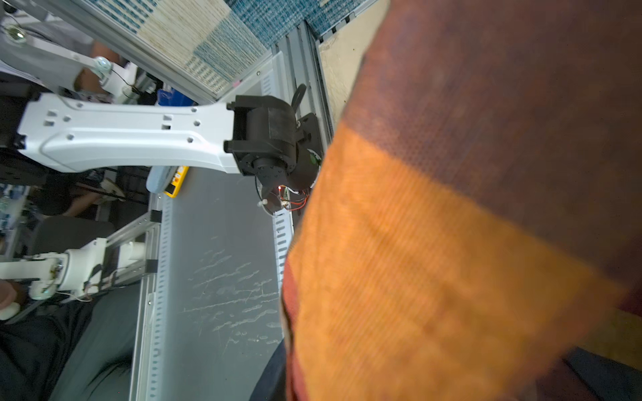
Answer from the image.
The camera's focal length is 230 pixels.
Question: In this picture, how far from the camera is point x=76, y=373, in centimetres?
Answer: Roughly 64.1 centimetres.

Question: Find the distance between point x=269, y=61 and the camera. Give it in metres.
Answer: Roughly 0.500 metres.

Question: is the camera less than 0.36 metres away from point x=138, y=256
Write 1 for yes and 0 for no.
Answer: 0

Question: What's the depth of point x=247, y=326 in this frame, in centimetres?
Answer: Roughly 36.6 centimetres.

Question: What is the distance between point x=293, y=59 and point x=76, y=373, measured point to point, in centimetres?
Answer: Roughly 98.9 centimetres.

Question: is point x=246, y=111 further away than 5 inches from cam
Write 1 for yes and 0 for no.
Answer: 1

